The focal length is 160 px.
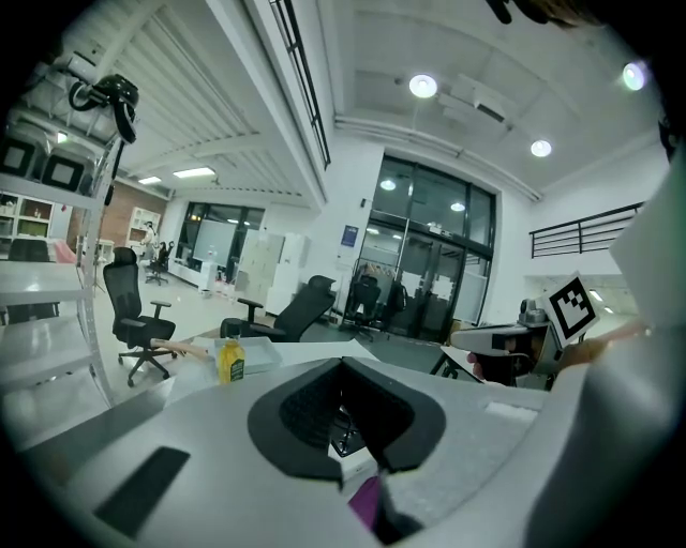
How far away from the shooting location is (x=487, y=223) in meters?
3.64

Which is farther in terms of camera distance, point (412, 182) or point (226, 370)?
point (412, 182)

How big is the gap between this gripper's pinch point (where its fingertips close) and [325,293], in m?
1.31

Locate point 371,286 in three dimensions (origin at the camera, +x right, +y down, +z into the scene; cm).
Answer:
(51.3, 16.1, 274.7)

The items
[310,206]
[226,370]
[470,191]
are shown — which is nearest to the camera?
[226,370]

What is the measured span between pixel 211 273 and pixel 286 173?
3.08 m

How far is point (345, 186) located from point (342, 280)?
2.18 m

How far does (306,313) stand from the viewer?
135.0 cm

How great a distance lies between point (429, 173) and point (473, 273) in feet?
9.67

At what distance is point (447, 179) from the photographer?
368.7cm

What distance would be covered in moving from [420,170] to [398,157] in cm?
70.5

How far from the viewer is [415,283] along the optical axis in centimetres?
361.5

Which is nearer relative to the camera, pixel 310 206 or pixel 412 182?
pixel 310 206

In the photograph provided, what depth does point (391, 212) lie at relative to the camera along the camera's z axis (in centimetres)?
365.9

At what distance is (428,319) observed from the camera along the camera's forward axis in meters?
3.58

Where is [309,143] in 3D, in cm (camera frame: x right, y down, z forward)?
(-42.1, -175.1, 176.1)

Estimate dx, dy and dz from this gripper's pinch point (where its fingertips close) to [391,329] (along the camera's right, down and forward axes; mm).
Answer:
(1159, 1161, 3470)

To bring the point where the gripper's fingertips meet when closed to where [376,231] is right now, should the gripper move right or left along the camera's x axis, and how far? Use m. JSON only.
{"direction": "right", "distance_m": 0.807}

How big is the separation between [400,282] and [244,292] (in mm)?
3394

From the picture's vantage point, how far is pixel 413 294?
360.8 centimetres

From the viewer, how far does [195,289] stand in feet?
11.09

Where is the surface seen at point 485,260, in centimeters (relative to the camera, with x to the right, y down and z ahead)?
(395.1, -45.2, 361.0)

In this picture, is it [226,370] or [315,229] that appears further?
[315,229]

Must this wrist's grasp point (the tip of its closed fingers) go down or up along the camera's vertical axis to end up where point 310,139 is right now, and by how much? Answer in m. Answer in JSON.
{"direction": "up", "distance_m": 1.851}

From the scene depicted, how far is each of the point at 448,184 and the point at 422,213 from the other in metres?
1.37

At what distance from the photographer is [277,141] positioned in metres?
1.44

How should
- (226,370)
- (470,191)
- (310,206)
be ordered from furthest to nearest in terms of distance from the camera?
(470,191)
(310,206)
(226,370)
